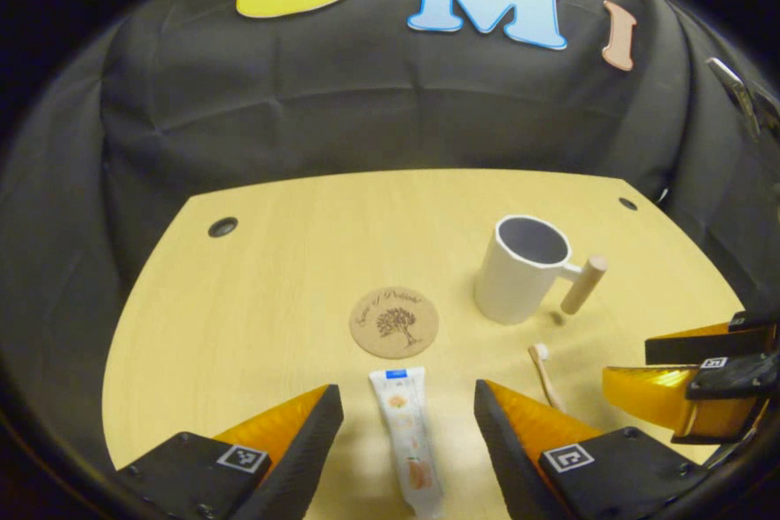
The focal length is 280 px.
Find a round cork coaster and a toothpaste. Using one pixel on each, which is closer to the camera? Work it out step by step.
Round cork coaster: at (393, 322), depth ≈ 29.8 cm
Toothpaste: at (400, 388), depth ≈ 23.7 cm
Depths: 23.7 < 29.8
Closer: toothpaste
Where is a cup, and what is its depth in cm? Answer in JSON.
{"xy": [530, 249], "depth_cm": 29.4}
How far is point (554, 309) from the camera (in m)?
0.32
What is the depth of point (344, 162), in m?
0.66
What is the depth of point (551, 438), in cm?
7.6
